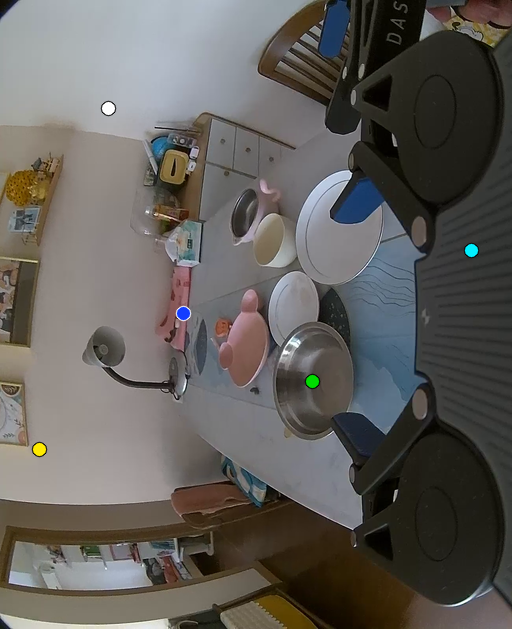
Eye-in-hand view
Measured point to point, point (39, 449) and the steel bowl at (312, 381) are 122.5cm apart.
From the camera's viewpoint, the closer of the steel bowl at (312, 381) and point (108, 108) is the steel bowl at (312, 381).
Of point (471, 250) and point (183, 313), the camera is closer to point (471, 250).
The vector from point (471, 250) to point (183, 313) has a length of 114.6cm.
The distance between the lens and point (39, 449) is 91.5cm.
